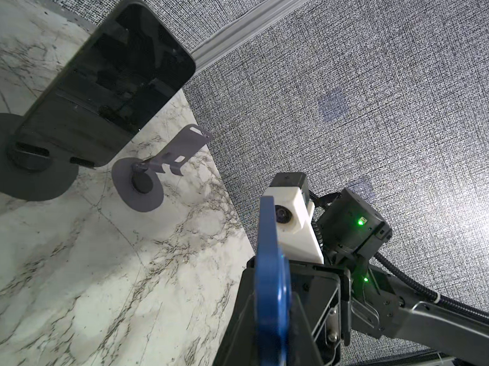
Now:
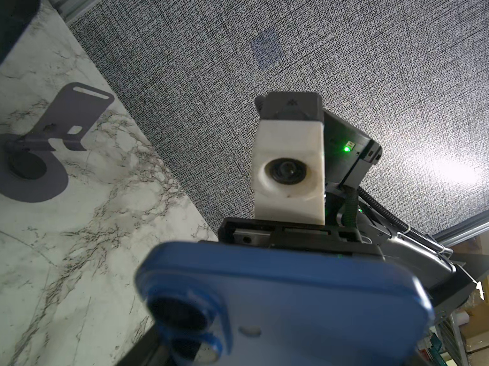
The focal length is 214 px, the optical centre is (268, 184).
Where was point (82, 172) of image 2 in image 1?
[172, 193]
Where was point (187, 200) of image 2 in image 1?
[243, 232]
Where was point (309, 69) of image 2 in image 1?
[373, 124]
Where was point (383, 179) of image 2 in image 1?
[455, 243]
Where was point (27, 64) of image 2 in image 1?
hidden
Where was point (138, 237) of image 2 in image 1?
[202, 257]
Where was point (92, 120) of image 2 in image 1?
[193, 152]
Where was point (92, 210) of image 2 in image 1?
[174, 226]
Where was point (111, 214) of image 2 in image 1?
[186, 232]
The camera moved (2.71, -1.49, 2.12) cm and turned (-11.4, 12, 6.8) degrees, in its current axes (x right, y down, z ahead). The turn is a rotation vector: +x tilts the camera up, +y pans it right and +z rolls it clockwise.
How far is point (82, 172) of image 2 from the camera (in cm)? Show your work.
Same point in image 1: (172, 193)
Lens distortion: small
Corrected for the turn = (172, 193) rotated by (11.4, -12, -6.8) degrees = (110, 164)
Shift in x = 110 - 82 = 28 px
Pixels from centre = 110 - 268 = -158 px
Depth = (focal length * move right - pixels from centre * move ahead) / shift = (214 * 2.71 - (-158) * 2.12) / 28 = (579.94 - (-334.96)) / 28 = 914.9 / 28 = 32.7 cm
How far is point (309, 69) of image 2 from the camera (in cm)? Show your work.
Same point in image 1: (373, 124)
Lens distortion: small, but non-square pixels can throw off triangulation
Estimated depth: about 54.3 cm
